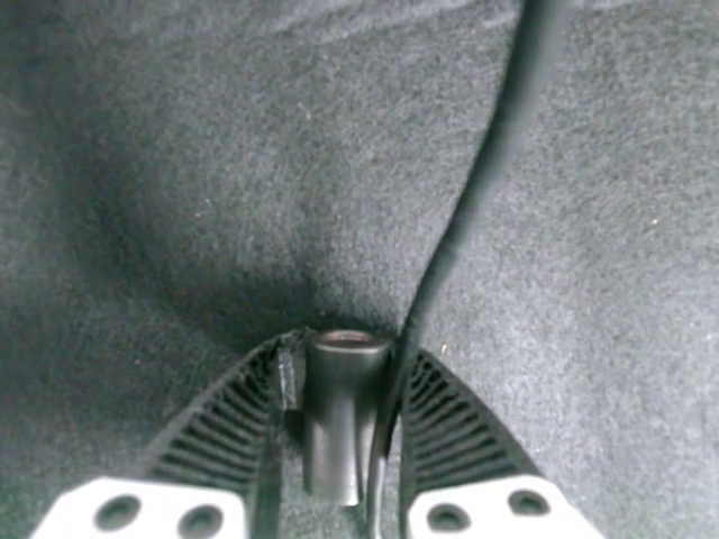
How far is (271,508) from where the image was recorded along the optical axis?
90mm

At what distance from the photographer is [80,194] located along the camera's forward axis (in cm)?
11.5

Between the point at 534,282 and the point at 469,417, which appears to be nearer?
the point at 469,417

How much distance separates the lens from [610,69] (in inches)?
4.47

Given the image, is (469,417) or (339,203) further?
(339,203)

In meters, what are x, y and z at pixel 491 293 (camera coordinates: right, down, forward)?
(0.028, 0.006, 0.120)

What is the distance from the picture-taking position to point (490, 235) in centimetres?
11.8

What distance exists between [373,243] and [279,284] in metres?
0.02

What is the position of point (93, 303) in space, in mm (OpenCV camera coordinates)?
(-65, 8, 118)

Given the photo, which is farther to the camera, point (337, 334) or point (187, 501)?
point (337, 334)

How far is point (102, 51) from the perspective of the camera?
11.1cm

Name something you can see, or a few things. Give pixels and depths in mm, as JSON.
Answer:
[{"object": "tabletop", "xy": [170, 168], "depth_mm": 115}]

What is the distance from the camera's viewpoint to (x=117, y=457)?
0.12m

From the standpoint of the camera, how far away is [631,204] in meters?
0.12

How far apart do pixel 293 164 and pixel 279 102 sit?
0.01 meters

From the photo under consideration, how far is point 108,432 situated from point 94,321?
0.089 ft

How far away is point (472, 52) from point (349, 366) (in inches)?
2.91

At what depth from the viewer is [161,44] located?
0.11 m
